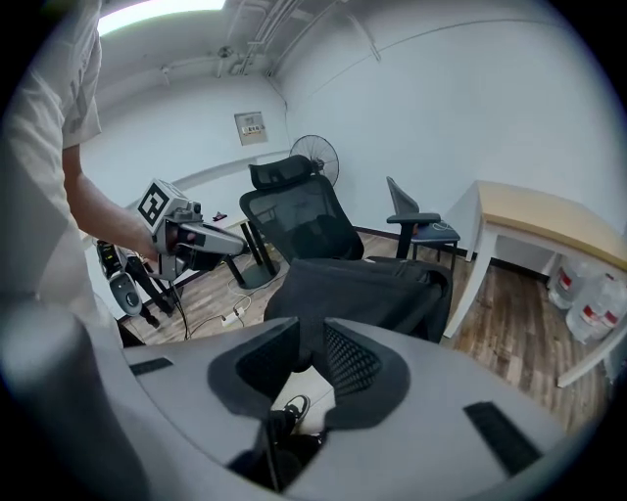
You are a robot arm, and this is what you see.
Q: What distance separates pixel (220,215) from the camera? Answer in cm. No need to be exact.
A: Its depth is about 159 centimetres.
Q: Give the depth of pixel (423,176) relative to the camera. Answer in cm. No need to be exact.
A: I'd say 115 centimetres.
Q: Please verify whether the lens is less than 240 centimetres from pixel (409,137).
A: Yes.
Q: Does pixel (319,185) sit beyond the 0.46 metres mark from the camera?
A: Yes.
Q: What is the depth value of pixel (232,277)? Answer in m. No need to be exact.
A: Approximately 1.78 metres.
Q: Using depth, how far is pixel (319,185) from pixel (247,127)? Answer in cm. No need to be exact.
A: Somewhere around 217 centimetres.
